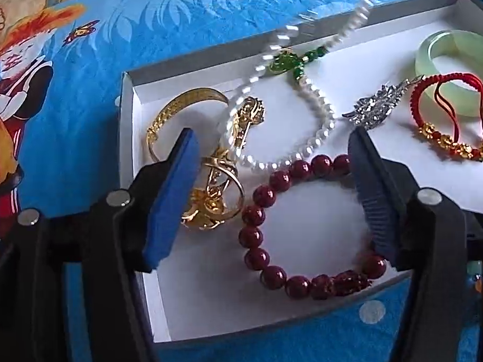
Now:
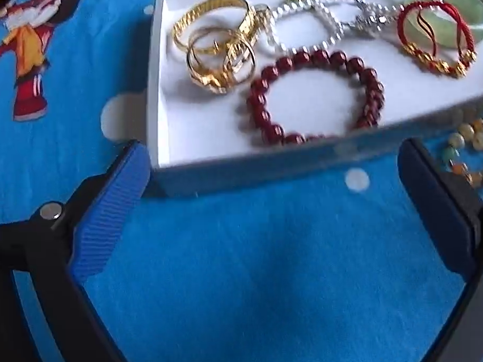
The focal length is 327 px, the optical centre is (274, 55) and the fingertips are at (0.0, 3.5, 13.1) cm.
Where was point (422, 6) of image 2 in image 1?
[440, 81]
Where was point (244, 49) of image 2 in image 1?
[227, 169]
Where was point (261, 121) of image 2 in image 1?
[258, 263]
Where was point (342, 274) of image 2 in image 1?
out of view
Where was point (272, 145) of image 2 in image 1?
[273, 293]
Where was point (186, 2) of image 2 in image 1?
[160, 94]
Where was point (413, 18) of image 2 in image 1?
[430, 95]
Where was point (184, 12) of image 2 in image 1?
[158, 110]
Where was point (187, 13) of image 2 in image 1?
[161, 111]
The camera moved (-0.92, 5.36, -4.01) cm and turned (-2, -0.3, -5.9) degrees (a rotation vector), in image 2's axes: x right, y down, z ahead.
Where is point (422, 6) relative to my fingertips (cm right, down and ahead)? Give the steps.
Match in image 1: (440, 81)
Lens distortion: too large to triangulate
Depth: about 21.3 cm
Right of the camera: about 10.5 cm
Down from the camera: about -3.4 cm
Offset = (right, down, depth) - fingertips = (10.5, -3.4, 21.3) - (0.0, 3.5, 13.1) = (10.5, -6.9, 8.2) cm
Between the fingers? no
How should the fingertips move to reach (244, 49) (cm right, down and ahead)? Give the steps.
Match in image 1: (227, 169)
Lens distortion: small
Without the rotation = (227, 169) rotated by (2, 0.3, 5.9) degrees = (219, 151)
Disparity in y = 151 - 49 = 102 px
Pixels from centre = 151 - 55 = 96 px
Depth = (focal length * move down - pixels from centre * move ahead) / disparity = (327 * 5.36 - 96 * (-4.01)) / 102 = (1752.72 - (-384.96)) / 102 = 2137.68 / 102 = 21.0 cm
Right of the camera = (x - centre x) * depth / focal length = (244 - 274) * 21.0 / 327 = -1.9 cm
Down from the camera = (y - centre y) * depth / focal length = (49 - 55) * 21.0 / 327 = -0.4 cm
Offset = (right, down, depth) - fingertips = (-1.9, -0.4, 21.0) - (0.0, 3.5, 13.1) = (-1.9, -3.9, 7.9) cm
Between the fingers? no
